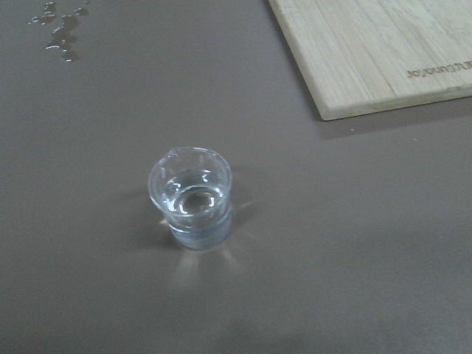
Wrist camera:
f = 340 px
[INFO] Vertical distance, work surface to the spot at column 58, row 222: 0 cm.
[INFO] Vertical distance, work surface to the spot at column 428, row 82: 2 cm.
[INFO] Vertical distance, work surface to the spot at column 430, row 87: 2 cm.
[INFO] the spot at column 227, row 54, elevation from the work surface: 0 cm.
